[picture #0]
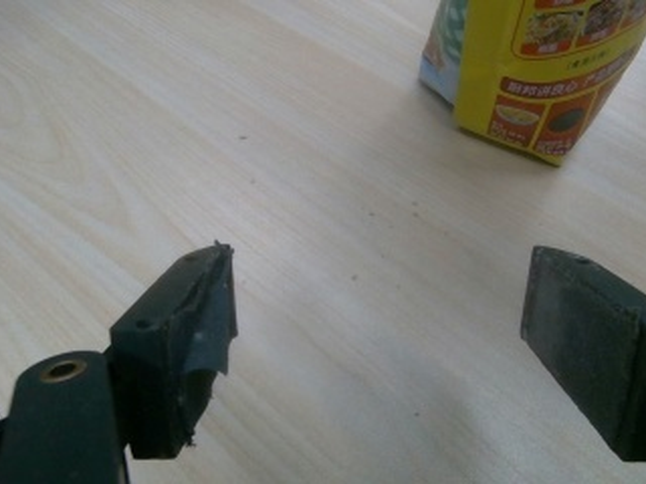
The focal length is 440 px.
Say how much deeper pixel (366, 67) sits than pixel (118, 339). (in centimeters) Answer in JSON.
{"value_cm": 14.6}
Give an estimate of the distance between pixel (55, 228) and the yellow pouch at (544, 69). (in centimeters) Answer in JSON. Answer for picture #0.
{"value_cm": 17.5}
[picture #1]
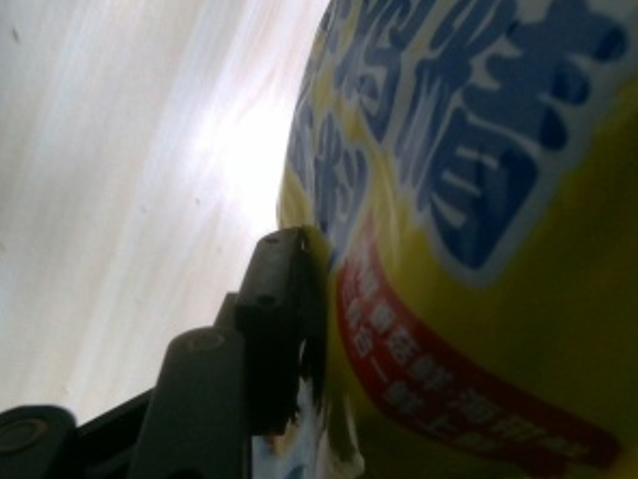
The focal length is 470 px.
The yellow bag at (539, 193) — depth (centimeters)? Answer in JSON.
{"value_cm": 4.6}
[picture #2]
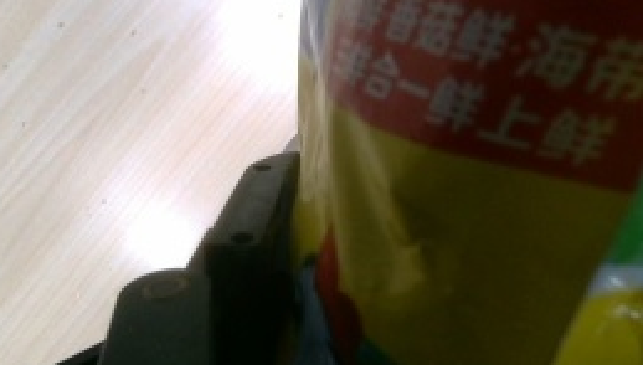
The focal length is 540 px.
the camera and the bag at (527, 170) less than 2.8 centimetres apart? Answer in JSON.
{"value": false}
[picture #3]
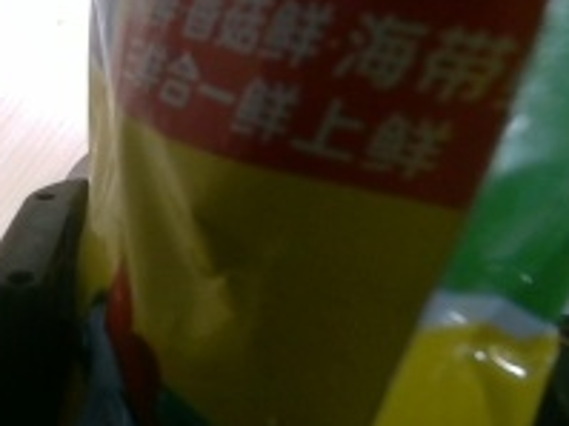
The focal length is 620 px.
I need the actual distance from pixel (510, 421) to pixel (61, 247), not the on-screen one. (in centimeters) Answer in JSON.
{"value_cm": 5.8}
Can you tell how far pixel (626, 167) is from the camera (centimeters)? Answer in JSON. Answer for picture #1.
{"value_cm": 4.2}
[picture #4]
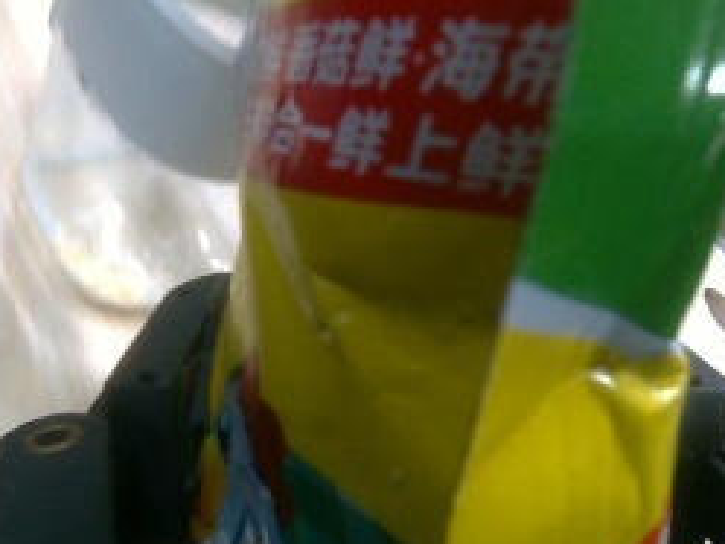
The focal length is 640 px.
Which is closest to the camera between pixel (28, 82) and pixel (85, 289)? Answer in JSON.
{"value": "pixel (85, 289)"}
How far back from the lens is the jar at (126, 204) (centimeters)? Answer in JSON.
{"value_cm": 22.5}
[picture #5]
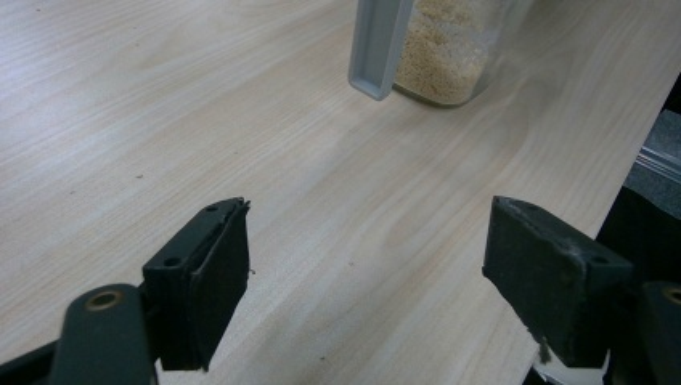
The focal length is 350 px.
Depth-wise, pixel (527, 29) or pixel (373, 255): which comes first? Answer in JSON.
{"value": "pixel (373, 255)"}
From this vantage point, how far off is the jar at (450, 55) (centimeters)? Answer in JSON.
{"value_cm": 17.3}
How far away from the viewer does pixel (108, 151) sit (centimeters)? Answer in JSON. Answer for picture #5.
{"value_cm": 16.8}
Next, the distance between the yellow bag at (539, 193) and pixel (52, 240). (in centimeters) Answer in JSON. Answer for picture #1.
{"value_cm": 20.9}
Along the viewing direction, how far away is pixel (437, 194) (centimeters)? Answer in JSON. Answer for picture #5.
{"value_cm": 16.5}
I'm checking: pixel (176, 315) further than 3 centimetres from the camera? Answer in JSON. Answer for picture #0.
{"value": true}
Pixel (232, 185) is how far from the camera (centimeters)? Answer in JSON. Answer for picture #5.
{"value_cm": 16.1}
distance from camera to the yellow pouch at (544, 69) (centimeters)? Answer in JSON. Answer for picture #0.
{"value_cm": 13.2}
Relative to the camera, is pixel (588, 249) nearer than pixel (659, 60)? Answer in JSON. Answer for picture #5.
{"value": true}
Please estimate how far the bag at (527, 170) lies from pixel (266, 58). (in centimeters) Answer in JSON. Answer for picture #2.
{"value_cm": 29.7}
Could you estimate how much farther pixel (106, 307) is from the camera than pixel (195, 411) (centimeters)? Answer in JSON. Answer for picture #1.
{"value_cm": 18.4}
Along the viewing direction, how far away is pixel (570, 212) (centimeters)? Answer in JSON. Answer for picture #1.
{"value_cm": 4.5}
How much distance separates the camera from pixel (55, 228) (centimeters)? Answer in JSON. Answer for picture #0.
{"value_cm": 16.2}
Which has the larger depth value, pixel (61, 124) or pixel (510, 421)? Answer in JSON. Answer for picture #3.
{"value": "pixel (61, 124)"}
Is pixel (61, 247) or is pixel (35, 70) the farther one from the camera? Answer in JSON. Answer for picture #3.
{"value": "pixel (35, 70)"}
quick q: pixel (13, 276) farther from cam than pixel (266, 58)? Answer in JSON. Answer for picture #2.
{"value": false}
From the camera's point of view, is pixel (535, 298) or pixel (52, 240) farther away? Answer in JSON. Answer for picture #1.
{"value": "pixel (52, 240)"}
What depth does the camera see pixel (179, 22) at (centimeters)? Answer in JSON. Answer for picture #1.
{"value_cm": 21.2}
